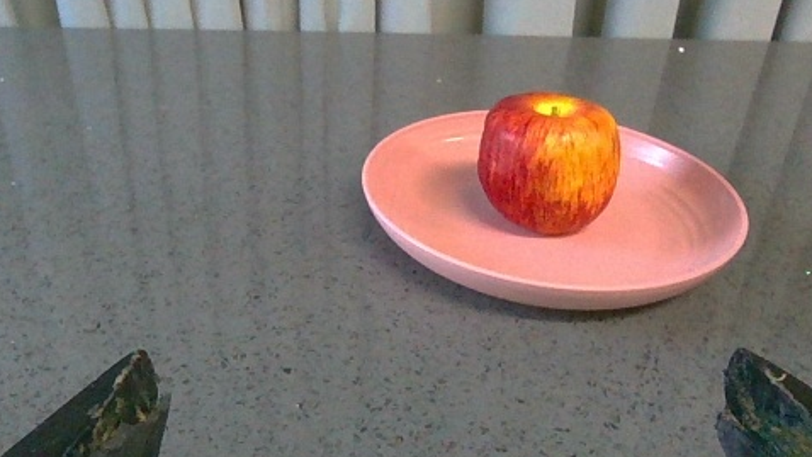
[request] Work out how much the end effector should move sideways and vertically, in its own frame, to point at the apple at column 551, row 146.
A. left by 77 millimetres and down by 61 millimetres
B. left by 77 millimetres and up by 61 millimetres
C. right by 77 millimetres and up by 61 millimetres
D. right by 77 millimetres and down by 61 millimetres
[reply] D
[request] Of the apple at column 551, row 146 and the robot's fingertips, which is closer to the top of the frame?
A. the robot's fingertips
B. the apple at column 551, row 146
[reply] B
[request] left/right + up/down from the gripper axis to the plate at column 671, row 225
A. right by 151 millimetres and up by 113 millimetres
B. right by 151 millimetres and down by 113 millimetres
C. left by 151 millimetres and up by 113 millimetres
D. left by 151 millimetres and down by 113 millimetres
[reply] B
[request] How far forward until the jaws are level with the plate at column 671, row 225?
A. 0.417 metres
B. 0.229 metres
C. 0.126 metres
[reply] B
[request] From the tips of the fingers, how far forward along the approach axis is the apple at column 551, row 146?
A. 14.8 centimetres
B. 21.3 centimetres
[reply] B
